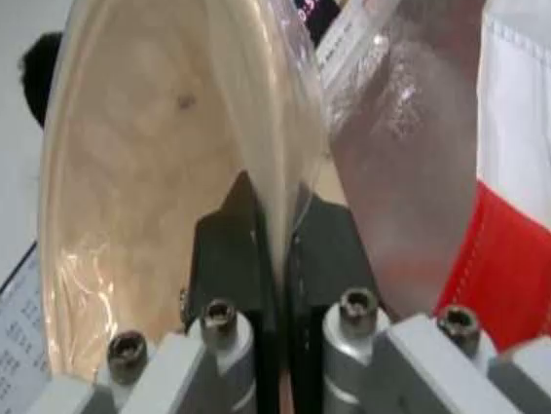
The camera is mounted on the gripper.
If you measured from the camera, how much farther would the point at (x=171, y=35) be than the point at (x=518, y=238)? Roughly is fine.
3 centimetres.
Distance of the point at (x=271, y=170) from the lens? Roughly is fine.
13 centimetres.
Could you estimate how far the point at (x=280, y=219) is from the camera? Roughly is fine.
13 centimetres.
